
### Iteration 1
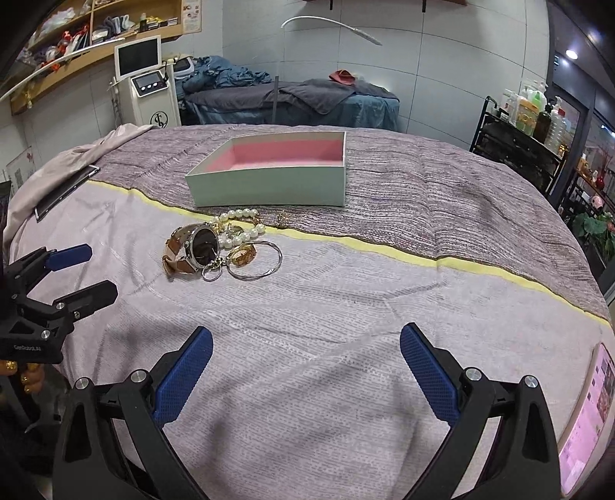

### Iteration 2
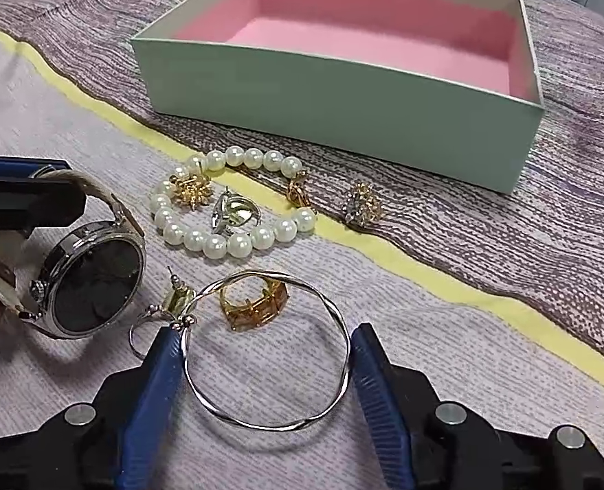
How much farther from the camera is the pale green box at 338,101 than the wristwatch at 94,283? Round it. roughly 6 cm
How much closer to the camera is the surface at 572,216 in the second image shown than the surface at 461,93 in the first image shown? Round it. 65 cm
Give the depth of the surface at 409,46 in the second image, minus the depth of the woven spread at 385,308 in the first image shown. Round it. 10 cm
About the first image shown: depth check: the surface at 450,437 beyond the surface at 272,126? no
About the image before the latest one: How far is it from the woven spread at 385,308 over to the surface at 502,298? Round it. roughly 11 cm
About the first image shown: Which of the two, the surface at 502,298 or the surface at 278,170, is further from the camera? the surface at 278,170
